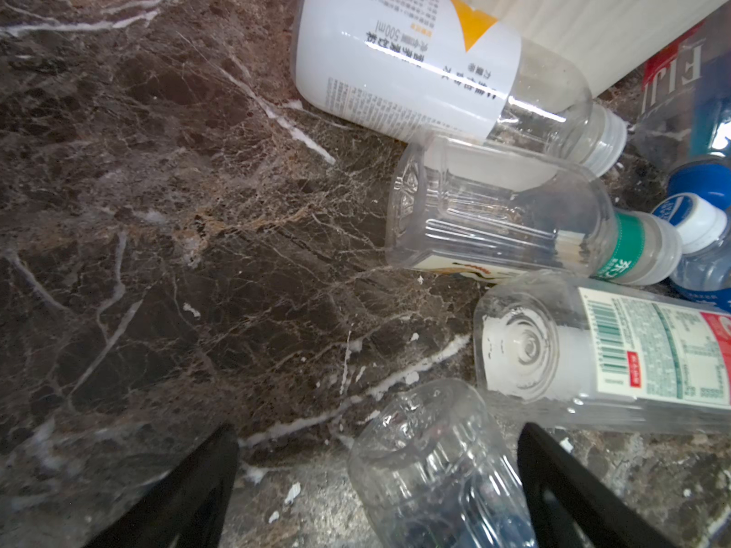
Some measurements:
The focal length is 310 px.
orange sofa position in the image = not in the image
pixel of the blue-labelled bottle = x=435, y=474
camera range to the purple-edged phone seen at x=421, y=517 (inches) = not in frame
